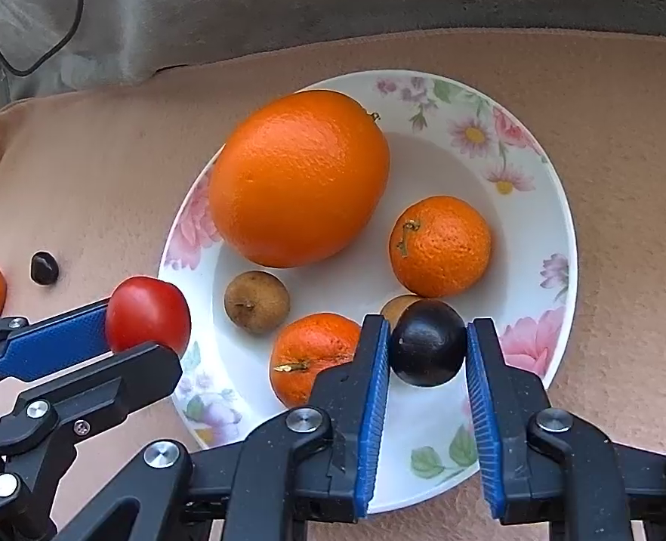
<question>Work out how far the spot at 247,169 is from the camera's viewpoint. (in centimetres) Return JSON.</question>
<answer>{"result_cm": 16.3}</answer>
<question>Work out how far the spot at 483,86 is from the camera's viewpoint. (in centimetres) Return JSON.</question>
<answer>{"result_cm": 19.2}</answer>
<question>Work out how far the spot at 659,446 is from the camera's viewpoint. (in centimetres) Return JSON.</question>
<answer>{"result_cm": 12.6}</answer>
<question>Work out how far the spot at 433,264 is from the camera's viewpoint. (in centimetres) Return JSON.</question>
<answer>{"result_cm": 15.2}</answer>
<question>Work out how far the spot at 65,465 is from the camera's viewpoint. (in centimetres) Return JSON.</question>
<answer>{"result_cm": 10.4}</answer>
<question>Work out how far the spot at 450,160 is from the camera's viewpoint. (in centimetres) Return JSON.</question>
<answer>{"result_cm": 17.9}</answer>
